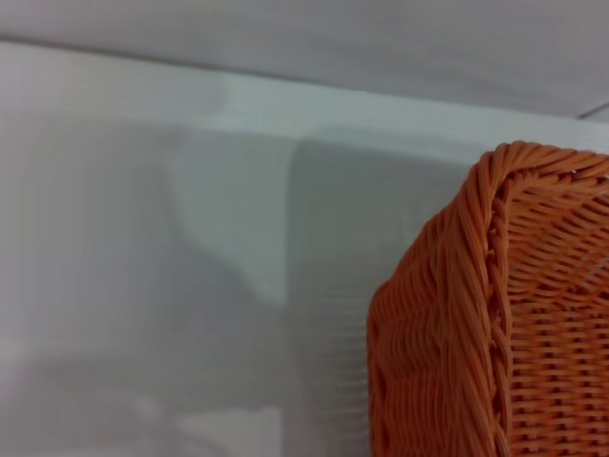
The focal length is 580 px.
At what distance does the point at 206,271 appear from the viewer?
0.287m

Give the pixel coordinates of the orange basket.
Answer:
(485, 324)

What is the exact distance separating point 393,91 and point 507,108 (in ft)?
0.265

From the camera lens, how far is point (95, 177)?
0.926 ft

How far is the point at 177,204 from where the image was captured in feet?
0.955

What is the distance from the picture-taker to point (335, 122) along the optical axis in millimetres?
333

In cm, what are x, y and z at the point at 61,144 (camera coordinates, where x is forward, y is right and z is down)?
(28.1, -11.4, -4.2)

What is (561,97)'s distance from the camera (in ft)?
1.149

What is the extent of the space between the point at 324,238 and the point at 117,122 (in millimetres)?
122

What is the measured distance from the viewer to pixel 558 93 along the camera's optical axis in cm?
34.4

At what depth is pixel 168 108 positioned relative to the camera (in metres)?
0.300

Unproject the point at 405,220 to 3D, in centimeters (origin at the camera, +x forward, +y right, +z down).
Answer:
(33.6, 6.2, -0.6)

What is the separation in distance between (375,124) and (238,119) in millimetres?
84

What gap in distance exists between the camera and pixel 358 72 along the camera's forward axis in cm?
31.5
